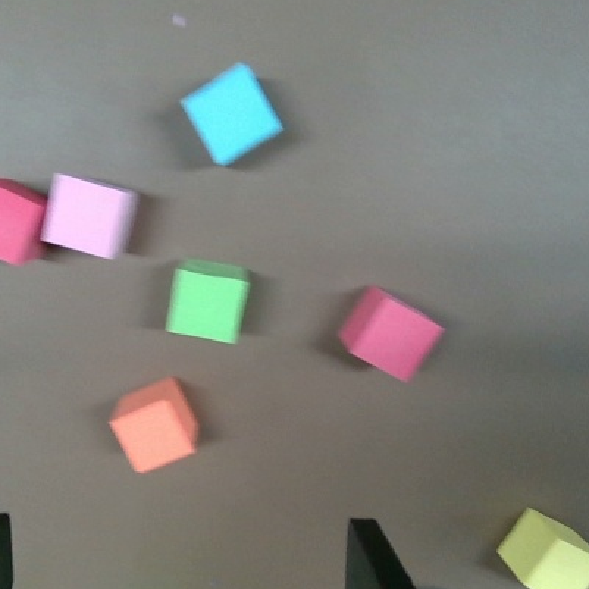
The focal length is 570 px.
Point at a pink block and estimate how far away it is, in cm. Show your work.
Pixel: (385, 332)
Edge pixels: (352, 313), (425, 356)
Apparent size = sqrt((425 - 352)^2 + (356 - 313)^2) = 85 px
Physical size ≈ 8.0 cm
Distance = focal length * physical size / apparent size = 570 * 8.0 / 85 = 53.6 cm
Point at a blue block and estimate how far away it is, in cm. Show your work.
Pixel: (229, 110)
Edge pixels: (212, 80), (252, 148)
Apparent size = sqrt((252 - 212)^2 + (148 - 80)^2) = 79 px
Physical size ≈ 6.3 cm
Distance = focal length * physical size / apparent size = 570 * 6.3 / 79 = 45.5 cm
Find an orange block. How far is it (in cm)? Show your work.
Pixel: (154, 423)
Edge pixels: (137, 390), (172, 461)
Apparent size = sqrt((172 - 137)^2 + (461 - 390)^2) = 79 px
Physical size ≈ 8.2 cm
Distance = focal length * physical size / apparent size = 570 * 8.2 / 79 = 59.2 cm
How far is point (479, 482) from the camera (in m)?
0.615
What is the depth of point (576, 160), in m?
0.528
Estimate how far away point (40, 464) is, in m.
0.625
